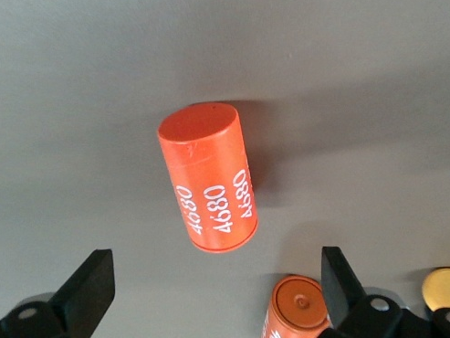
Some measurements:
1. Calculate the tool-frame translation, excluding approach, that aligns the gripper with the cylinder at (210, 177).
7 mm to the left / 30 mm up
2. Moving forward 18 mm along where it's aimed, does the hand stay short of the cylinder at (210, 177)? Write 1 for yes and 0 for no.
1
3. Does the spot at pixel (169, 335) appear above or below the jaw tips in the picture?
below
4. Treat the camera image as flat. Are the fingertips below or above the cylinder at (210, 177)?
below
